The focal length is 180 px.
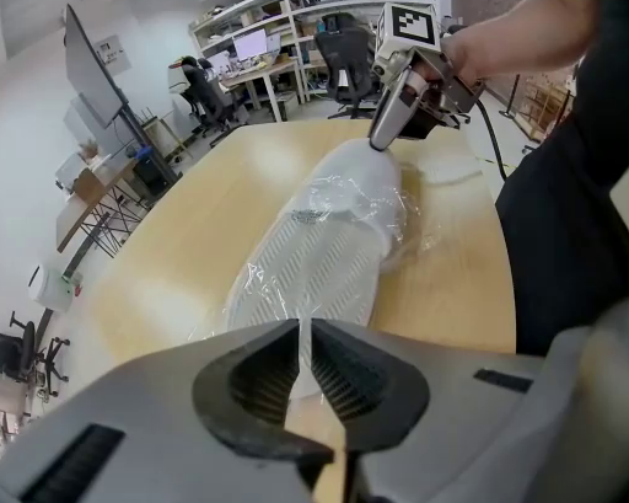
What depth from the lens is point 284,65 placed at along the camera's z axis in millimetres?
1706

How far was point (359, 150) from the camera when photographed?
0.209m

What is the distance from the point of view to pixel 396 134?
0.191 metres

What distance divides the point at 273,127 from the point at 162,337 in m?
0.516

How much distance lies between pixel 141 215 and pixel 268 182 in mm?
2368

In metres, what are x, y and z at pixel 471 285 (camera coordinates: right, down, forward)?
(0.161, 0.039, 0.162)

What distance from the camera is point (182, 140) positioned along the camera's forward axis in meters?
2.321

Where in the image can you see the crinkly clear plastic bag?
(406, 217)

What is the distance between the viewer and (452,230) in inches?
7.72

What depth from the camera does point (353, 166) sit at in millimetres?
200

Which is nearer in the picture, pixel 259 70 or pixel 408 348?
pixel 408 348

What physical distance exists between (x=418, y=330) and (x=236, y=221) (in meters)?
0.259

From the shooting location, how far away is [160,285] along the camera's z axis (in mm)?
218

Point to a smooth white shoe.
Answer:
[313,268]

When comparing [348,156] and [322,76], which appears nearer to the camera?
[348,156]

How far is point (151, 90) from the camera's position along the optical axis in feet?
4.918

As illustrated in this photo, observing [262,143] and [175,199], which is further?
[262,143]

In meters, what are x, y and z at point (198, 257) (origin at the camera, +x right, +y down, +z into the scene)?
(-0.162, 0.011, 0.233)

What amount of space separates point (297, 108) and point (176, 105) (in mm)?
2001
